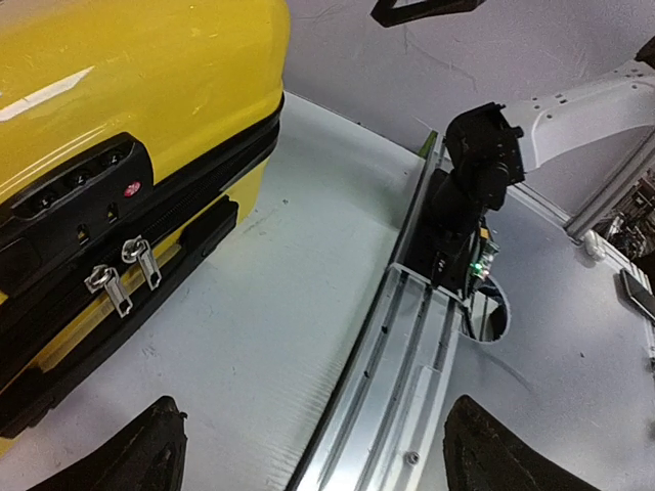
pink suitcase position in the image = pink suitcase not visible
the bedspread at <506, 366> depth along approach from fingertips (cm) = not visible
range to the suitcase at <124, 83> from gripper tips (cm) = 14
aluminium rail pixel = <409, 339>
